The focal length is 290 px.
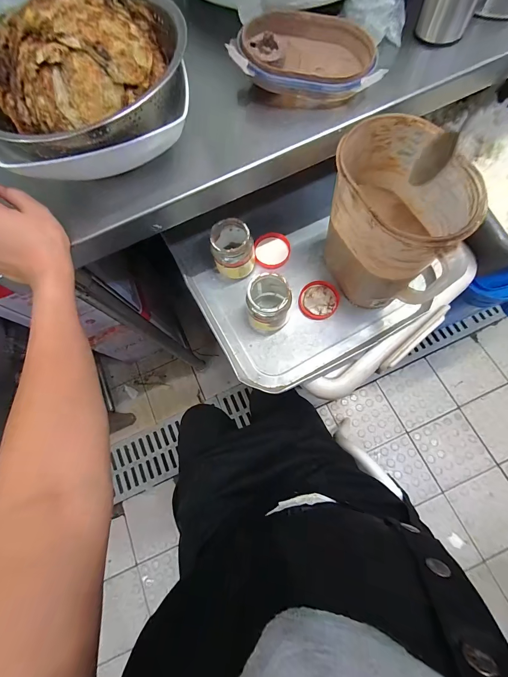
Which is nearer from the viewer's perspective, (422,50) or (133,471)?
(422,50)

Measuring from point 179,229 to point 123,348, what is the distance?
708 millimetres

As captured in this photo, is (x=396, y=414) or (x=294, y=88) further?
(x=396, y=414)

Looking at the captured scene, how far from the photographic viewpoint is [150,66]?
294mm

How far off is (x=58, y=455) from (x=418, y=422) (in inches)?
42.78

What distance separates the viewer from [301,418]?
1.967ft

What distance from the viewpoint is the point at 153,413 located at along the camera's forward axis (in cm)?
111.7

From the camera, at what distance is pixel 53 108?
0.282 meters

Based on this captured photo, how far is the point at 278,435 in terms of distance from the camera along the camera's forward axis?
22.77 inches

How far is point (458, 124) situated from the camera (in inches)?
23.56

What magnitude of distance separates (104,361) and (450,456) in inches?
49.81

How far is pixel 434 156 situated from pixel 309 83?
6.77 inches

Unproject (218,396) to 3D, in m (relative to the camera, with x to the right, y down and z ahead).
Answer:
(-0.135, 0.222, 1.113)

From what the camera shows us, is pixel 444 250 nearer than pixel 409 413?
Yes

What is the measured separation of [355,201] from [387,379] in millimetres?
890

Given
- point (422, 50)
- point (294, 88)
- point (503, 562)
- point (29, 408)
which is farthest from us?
point (503, 562)

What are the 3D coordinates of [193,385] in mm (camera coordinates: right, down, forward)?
(-234, 182, 1128)

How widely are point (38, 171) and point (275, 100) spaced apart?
308mm

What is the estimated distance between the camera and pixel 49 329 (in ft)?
0.928

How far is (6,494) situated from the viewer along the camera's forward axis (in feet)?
0.689

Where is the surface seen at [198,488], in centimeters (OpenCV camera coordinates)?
(-10.6, 28.5, 55.8)

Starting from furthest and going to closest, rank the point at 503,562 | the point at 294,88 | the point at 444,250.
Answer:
the point at 503,562 → the point at 294,88 → the point at 444,250

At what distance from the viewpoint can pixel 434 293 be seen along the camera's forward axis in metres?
0.348
